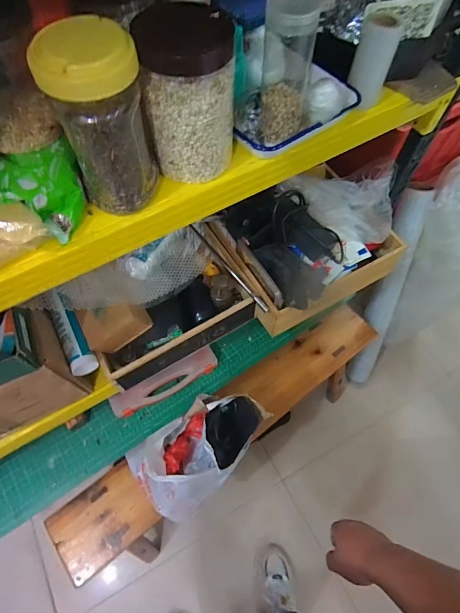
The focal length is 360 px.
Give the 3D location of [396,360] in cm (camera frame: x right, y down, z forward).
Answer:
(66.3, 21.5, 144.6)

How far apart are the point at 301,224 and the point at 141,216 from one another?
400mm

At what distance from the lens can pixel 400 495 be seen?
1308 mm

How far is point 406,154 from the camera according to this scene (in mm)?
701

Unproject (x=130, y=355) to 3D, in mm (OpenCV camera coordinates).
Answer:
(-209, 103, 760)

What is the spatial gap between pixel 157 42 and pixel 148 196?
0.486 feet

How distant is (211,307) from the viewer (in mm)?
795

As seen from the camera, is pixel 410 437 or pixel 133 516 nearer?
pixel 133 516

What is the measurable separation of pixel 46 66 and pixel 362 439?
1.454 meters

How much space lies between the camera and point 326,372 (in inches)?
42.76

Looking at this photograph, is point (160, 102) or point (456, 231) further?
point (456, 231)

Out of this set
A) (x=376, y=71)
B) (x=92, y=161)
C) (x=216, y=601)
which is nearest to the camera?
(x=92, y=161)

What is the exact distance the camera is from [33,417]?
69.4 centimetres

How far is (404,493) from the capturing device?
4.288ft

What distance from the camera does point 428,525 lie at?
125.2 cm

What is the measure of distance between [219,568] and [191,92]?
1457 mm

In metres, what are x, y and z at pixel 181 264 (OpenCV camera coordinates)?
(-0.102, -0.088, 0.760)

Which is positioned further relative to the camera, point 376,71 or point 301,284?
point 301,284

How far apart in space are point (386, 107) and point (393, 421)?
1203 mm

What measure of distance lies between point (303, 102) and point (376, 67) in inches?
4.82

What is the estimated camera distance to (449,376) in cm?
155.2

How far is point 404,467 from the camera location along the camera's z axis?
4.409 ft

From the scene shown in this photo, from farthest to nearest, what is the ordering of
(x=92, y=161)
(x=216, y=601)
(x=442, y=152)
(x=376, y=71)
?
(x=216, y=601) > (x=442, y=152) > (x=376, y=71) > (x=92, y=161)
